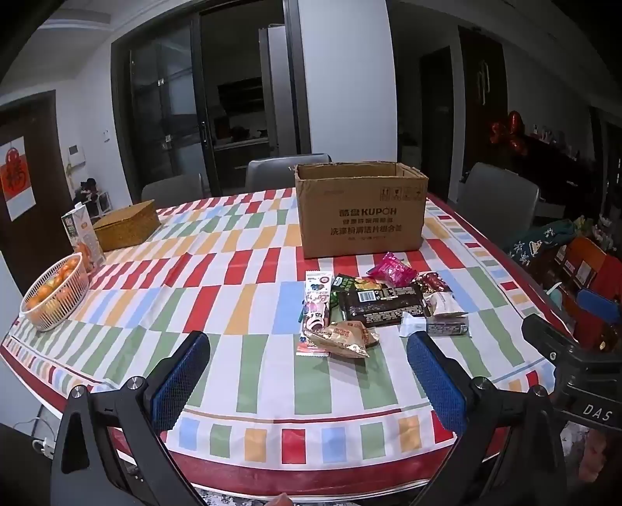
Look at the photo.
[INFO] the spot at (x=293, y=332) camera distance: 0.31 meters
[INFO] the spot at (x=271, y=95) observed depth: 1.45 meters
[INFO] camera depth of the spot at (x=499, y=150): 1.87 meters
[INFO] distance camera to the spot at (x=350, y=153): 1.47 meters
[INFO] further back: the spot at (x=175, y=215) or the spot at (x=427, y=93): the spot at (x=427, y=93)
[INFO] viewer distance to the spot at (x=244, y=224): 0.61 meters
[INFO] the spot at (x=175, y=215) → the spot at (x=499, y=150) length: 3.15 meters
